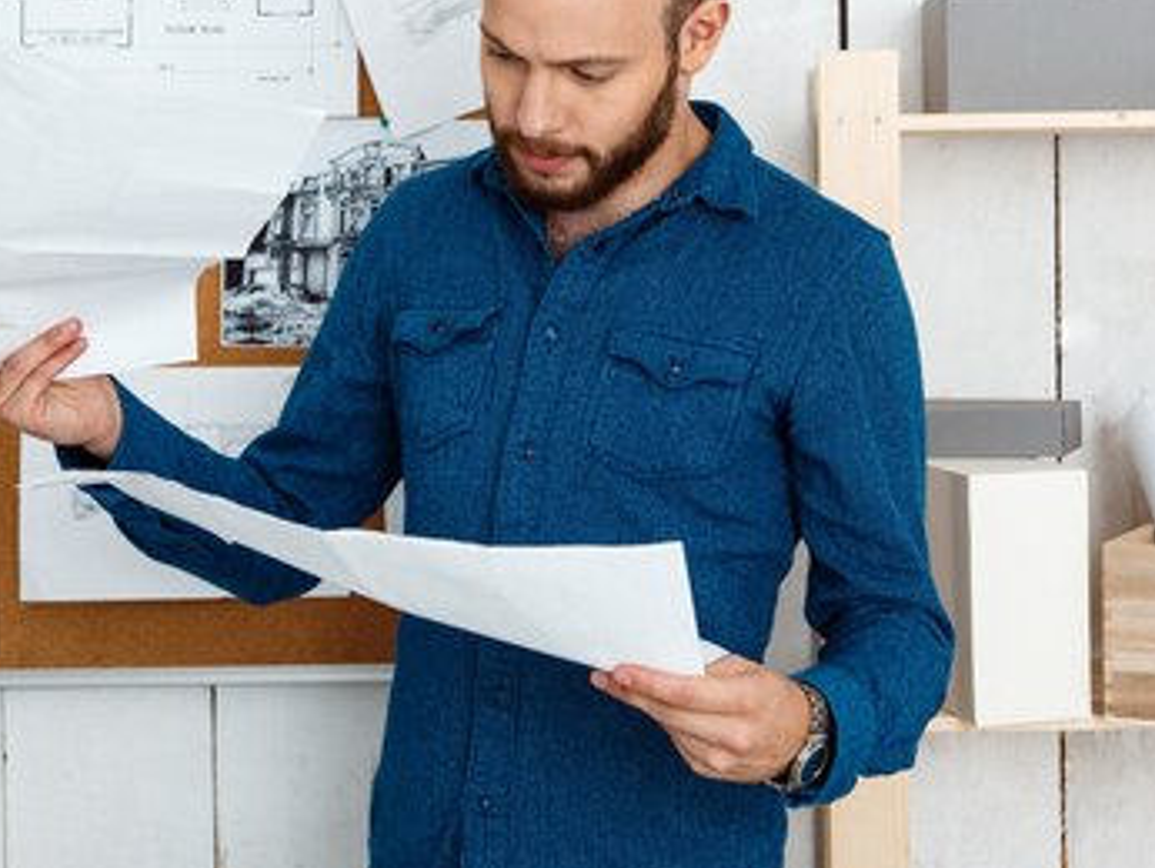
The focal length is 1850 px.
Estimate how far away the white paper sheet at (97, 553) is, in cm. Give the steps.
Endpoints: (21, 599), (294, 369)
True size ~ 32.3 cm
Size in pixels = sqrt((294 - 21)**2 + (599 - 369)**2) = 357 px
Depth = focal length * true size / size in pixels = 1850 * 32.3 / 357 = 167.4 cm
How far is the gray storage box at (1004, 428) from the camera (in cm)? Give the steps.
Endpoints: (927, 428), (1083, 428)
True size ~ 13.1 cm
Size in pixels = 1083 - 927 = 156 px
Depth = focal length * true size / size in pixels = 1850 * 13.1 / 156 = 155.4 cm
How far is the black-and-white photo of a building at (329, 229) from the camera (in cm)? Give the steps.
Endpoints: (439, 125), (242, 348)
True size ~ 27.1 cm
Size in pixels = sqrt((439 - 242)**2 + (348 - 125)**2) = 298 px
Depth = focal length * true size / size in pixels = 1850 * 27.1 / 298 = 168.2 cm
